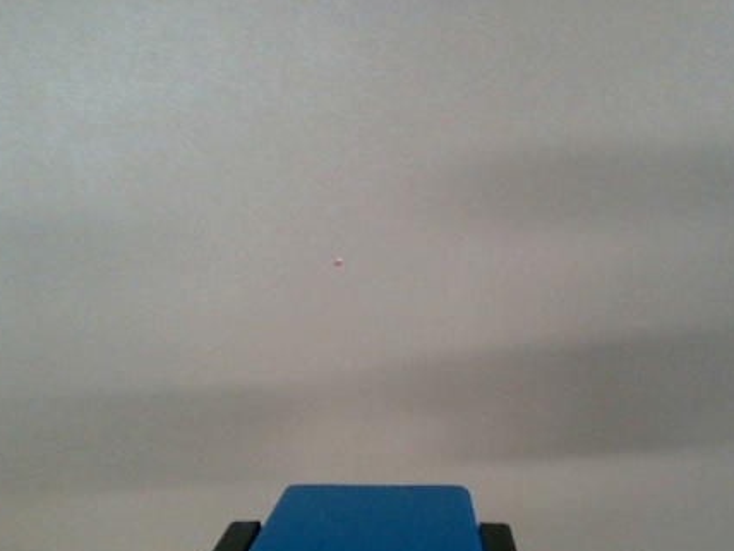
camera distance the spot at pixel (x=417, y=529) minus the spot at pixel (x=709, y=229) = -14.6 cm.
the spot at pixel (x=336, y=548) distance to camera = 13.3 cm.
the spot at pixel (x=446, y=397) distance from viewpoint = 31.7 cm.
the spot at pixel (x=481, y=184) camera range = 29.3 cm.
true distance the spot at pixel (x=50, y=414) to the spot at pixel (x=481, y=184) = 24.2 cm.
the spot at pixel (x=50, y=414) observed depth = 34.1 cm.
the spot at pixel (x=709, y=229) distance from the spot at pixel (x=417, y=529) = 21.8 cm.
